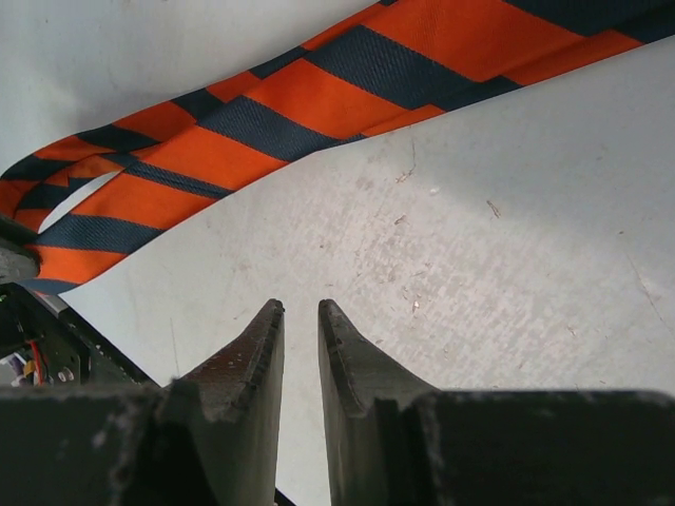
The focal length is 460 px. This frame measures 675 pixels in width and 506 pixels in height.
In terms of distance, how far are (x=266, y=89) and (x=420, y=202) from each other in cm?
7.6

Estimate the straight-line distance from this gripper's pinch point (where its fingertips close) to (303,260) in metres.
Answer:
0.08

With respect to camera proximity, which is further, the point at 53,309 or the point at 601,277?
the point at 53,309

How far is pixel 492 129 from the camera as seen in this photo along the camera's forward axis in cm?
16.3

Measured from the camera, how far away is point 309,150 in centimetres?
18.9

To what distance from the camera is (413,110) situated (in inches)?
6.66

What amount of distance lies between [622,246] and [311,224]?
12.2cm

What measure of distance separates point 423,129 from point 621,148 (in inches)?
2.51

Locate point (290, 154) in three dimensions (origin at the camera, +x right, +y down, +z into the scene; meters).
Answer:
(-0.020, -0.042, 0.191)

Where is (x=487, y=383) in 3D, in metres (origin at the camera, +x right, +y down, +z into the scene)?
(0.064, 0.056, 0.200)

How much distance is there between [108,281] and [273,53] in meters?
0.22

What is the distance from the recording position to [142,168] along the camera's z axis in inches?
7.64

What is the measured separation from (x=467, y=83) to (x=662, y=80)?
0.05 m

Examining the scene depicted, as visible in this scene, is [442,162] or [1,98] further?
[1,98]

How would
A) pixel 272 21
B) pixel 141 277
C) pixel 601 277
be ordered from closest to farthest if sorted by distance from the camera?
pixel 601 277 < pixel 272 21 < pixel 141 277

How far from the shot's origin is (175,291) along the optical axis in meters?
0.28

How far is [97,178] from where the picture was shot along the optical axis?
269 mm

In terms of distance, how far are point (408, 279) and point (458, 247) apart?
0.03 metres

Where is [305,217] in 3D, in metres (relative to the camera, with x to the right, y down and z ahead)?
(-0.016, -0.017, 0.215)

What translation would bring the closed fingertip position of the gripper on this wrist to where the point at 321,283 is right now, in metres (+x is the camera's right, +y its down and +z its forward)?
(0.004, -0.003, 0.076)

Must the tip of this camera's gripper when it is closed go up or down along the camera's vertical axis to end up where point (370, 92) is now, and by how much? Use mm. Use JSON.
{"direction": "up", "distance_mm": 76}

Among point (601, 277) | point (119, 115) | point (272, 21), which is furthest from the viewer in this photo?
point (119, 115)

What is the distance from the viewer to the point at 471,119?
0.542 feet

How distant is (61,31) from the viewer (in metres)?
0.25

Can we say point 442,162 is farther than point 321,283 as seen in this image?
No

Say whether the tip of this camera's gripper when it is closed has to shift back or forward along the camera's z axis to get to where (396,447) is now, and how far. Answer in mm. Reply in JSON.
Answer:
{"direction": "back", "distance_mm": 108}

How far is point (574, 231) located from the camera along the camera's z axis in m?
0.16
